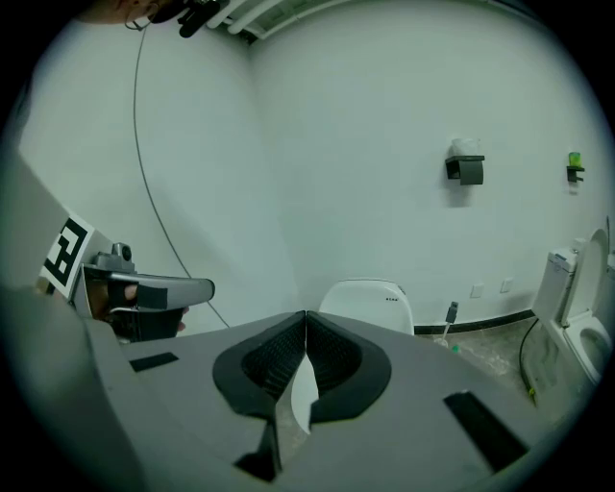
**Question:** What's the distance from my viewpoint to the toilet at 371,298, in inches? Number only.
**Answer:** 21.7

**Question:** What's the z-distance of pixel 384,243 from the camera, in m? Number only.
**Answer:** 0.764

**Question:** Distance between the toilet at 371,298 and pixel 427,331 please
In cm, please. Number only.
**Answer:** 73.4

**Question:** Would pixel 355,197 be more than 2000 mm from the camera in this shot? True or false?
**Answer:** false

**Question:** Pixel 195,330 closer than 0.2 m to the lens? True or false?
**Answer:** false

